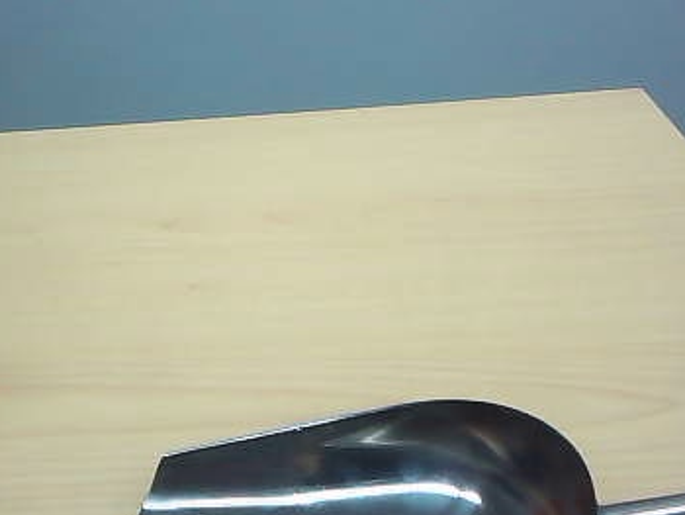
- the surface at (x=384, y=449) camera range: 328 millimeters
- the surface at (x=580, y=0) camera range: 1794 millimeters
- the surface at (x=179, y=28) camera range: 1787 millimeters
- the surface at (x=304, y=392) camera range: 412 millimeters
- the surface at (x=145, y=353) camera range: 444 millimeters
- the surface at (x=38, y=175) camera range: 653 millimeters
